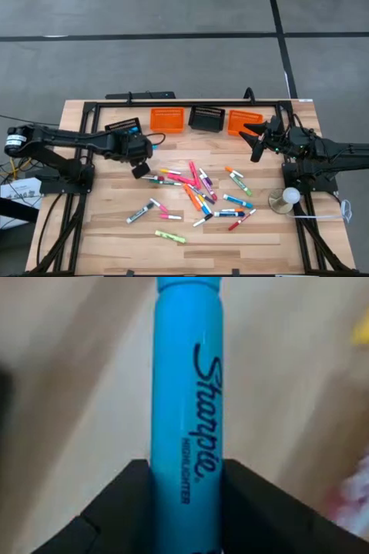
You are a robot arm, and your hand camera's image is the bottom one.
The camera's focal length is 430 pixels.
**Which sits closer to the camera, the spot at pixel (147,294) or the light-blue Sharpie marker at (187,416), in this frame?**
The light-blue Sharpie marker at (187,416).

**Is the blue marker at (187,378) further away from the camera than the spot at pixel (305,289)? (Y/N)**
N.

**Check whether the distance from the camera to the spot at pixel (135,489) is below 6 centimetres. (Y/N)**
N.

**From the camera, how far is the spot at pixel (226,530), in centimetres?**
9.4 centimetres.

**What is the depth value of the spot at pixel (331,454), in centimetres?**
20.2 centimetres.

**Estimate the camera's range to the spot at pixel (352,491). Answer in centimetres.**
19.5 centimetres.

